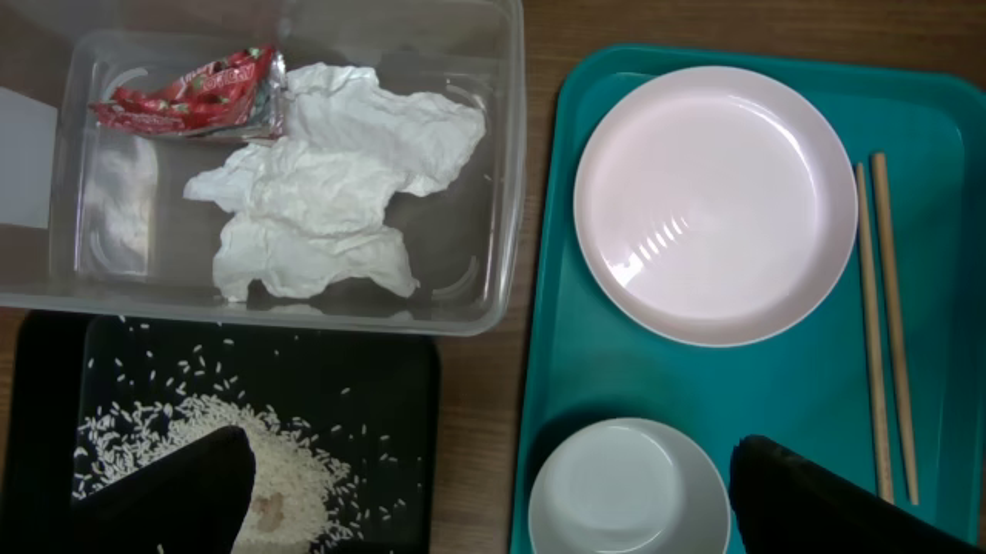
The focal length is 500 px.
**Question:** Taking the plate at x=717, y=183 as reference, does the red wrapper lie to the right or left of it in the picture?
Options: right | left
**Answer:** left

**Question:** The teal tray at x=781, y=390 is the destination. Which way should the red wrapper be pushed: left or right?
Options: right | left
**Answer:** right

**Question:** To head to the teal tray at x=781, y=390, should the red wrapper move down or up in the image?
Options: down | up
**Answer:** down

